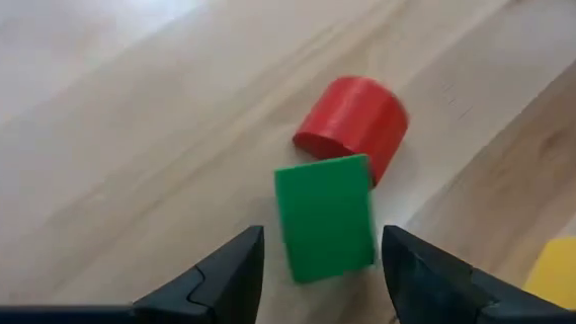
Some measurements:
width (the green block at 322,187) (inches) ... 1.1
